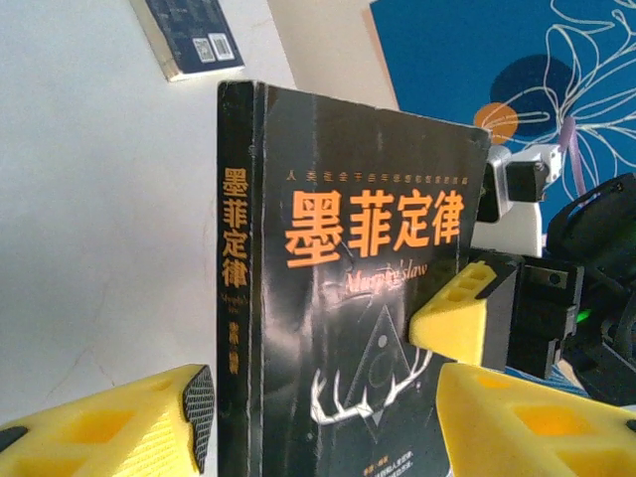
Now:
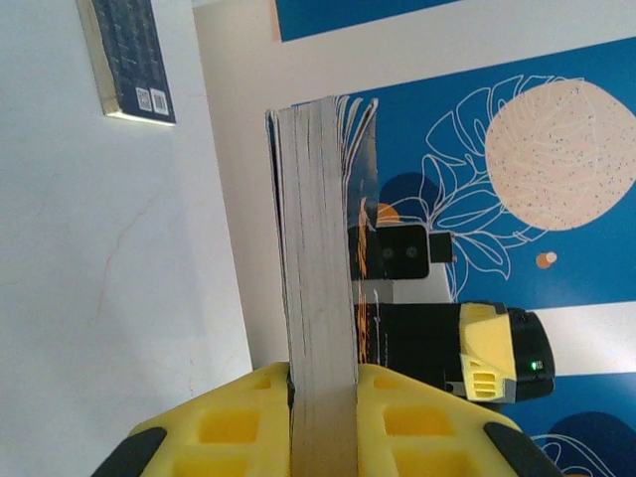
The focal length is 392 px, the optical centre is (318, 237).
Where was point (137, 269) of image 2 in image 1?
hidden
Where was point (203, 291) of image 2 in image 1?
hidden
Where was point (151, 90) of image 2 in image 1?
[210, 36]
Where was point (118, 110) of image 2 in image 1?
[179, 72]
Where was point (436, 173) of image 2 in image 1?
[568, 49]
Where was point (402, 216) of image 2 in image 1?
[522, 114]
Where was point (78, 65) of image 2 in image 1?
[128, 35]
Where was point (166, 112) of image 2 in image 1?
[231, 56]
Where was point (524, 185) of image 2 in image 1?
out of view
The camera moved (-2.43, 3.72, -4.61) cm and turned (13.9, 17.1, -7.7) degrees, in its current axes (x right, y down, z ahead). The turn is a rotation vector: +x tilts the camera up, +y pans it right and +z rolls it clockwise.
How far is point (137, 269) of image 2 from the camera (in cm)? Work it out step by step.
Same point in image 1: hidden, so can't triangulate
Estimated depth ≈ 43.6 cm
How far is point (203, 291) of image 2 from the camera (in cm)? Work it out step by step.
Same point in image 1: hidden, so can't triangulate
Estimated depth ≈ 56.9 cm
